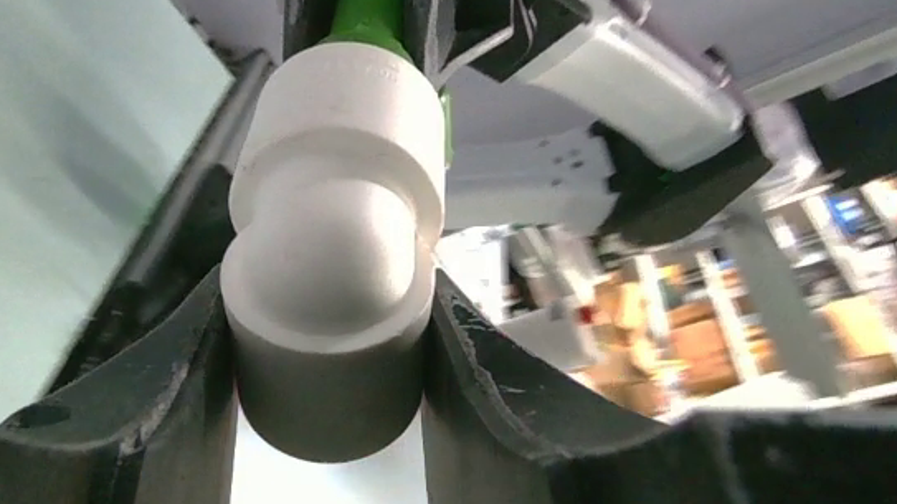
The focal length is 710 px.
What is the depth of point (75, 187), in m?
0.508
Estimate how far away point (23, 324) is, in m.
0.431
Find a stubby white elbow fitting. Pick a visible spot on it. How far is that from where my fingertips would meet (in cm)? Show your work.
Where the fingertips would meet: pixel (333, 279), depth ~ 14.9 cm
Stubby white elbow fitting: pixel (327, 271), depth ~ 10.3 cm
Ahead = object depth - fingertip depth = 10.3 - 14.9 = -4.6 cm
Right of the fingertips ~ 0.0 cm
Down from the fingertips ~ -0.7 cm
Straight-line distance = sqrt(ahead**2 + right**2 + down**2) = sqrt((-4.6)**2 + 0.0**2 + (-0.7)**2) = 4.7 cm
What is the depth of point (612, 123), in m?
0.431
